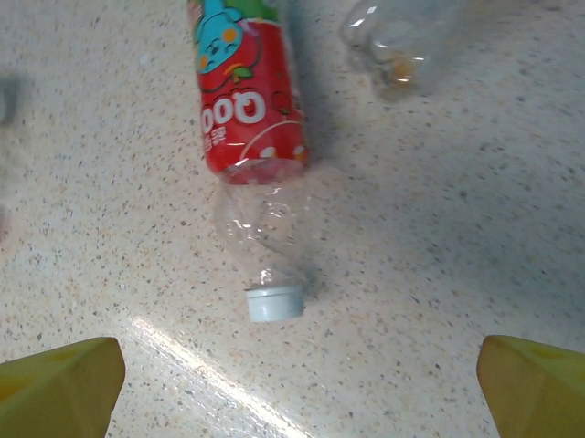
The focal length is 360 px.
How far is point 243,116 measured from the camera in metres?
0.18

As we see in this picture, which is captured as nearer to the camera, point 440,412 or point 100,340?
point 100,340

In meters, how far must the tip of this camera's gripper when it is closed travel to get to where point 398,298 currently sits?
0.13

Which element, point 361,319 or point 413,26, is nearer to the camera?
point 413,26

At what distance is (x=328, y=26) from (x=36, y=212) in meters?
0.26

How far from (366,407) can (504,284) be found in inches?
4.13

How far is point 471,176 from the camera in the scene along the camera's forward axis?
21.2 centimetres

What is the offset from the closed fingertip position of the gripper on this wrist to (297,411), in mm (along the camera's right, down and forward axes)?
(1, 78, 119)

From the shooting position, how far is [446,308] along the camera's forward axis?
203 millimetres

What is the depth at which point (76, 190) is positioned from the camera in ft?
0.89

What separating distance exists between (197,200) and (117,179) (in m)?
0.07

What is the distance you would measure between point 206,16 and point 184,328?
191 millimetres

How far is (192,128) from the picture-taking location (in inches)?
10.19

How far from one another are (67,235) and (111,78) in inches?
5.08

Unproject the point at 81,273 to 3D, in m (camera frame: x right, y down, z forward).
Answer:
(-0.155, 0.037, 0.260)

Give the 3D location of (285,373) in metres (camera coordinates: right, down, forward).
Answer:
(-0.005, 0.092, 0.217)

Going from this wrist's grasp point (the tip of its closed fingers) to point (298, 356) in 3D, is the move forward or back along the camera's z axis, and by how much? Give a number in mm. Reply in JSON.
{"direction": "forward", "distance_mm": 124}

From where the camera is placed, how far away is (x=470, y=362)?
0.644ft

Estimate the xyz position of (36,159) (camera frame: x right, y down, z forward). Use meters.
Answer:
(-0.208, -0.051, 0.286)

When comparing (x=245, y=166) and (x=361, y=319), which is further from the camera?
(x=361, y=319)

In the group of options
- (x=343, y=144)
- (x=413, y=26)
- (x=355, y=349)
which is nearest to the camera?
(x=413, y=26)

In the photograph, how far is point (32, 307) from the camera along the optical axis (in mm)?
264

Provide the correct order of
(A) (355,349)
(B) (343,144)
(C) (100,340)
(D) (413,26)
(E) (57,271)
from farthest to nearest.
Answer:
(E) (57,271)
(B) (343,144)
(A) (355,349)
(D) (413,26)
(C) (100,340)

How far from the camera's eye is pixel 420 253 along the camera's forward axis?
0.21 m

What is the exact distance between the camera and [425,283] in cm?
20.8

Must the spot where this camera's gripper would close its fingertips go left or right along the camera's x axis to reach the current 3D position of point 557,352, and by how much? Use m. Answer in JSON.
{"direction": "right", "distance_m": 0.057}

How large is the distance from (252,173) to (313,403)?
14.0cm
